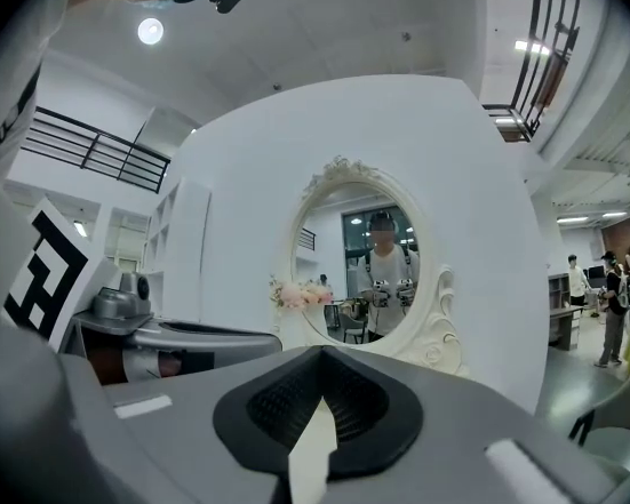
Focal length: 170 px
The spot at 225,241 to the spot at 231,326, how far? [cm]
That's roughly 48.6 centimeters.
Taking the spot at 326,325 as the closer one, how much farther is the spot at 202,215? [cm]
The gap is 51.5 centimeters.
Depth of the spot at 306,260 from the viewer? [cm]
69.9 centimeters from the camera.
Between the spot at 298,256 and the spot at 248,142, which is nearer the lens?
The spot at 298,256, I think.
Any idea how far the spot at 202,215 is from the spot at 298,256? [cm]
91.8 centimeters
Compute the depth difference, the spot at 225,241 minus the spot at 231,326. [cm]
That's about 13.7 centimeters.
How far apart, point to point, are the spot at 248,142 and the spot at 326,325? [cm]
Estimated: 127.5 centimeters.
